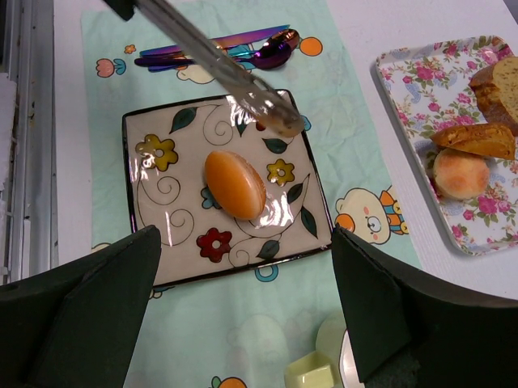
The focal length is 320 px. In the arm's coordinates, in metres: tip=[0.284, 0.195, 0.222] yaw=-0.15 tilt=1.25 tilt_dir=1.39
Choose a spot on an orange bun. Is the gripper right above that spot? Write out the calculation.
Orange bun: pixel (236, 186)
Spot straight below the gripper: (234, 281)
Error right in the picture ≈ -0.002 m
Error up in the picture ≈ 0.088 m
Picture right, in the arm's axes = (cos(yaw), sin(yaw)) = (cos(-0.15), sin(-0.15)) = (0.989, -0.149)
Picture up, in the arm's axes = (-sin(yaw), cos(yaw)) = (0.149, 0.989)
Move = error right × picture right + error up × picture up = -0.002 × (0.989, -0.149) + 0.088 × (0.149, 0.989) = (0.011, 0.087) m
Target = tip + move = (0.284, 0.195) + (0.011, 0.087) = (0.295, 0.282) m
Length of the move = √(0.011² + 0.087²) = 0.088 m
Lined up (within 0.02 m)? 0.088 ≥ 0.02, so no
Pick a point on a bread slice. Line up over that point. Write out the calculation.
Bread slice: pixel (491, 139)
Spot straight below the gripper: (234, 281)
Error right in the picture ≈ 0.287 m
Error up in the picture ≈ 0.156 m
Picture right, in the arm's axes = (cos(yaw), sin(yaw)) = (cos(-0.15), sin(-0.15)) = (0.989, -0.149)
Picture up, in the arm's axes = (-sin(yaw), cos(yaw)) = (0.149, 0.989)
Move = error right × picture right + error up × picture up = 0.287 × (0.989, -0.149) + 0.156 × (0.149, 0.989) = (0.307, 0.112) m
Target = tip + move = (0.284, 0.195) + (0.307, 0.112) = (0.591, 0.307) m
Length of the move = √(0.307² + 0.112²) = 0.327 m
Lined up already (within 0.02 m)? 0.327 ≥ 0.02, so no
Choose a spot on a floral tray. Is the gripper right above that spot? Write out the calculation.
Floral tray: pixel (170, 139)
Spot straight below the gripper: (234, 281)
Error right in the picture ≈ -0.082 m
Error up in the picture ≈ 0.164 m
Picture right, in the arm's axes = (cos(yaw), sin(yaw)) = (cos(-0.15), sin(-0.15)) = (0.989, -0.149)
Picture up, in the arm's axes = (-sin(yaw), cos(yaw)) = (0.149, 0.989)
Move = error right × picture right + error up × picture up = -0.082 × (0.989, -0.149) + 0.164 × (0.149, 0.989) = (-0.057, 0.174) m
Target = tip + move = (0.284, 0.195) + (-0.057, 0.174) = (0.227, 0.369) m
Length of the move = √((-0.057)² + 0.174²) = 0.183 m
Lined up (within 0.02 m)? 0.183 ≥ 0.02, so no
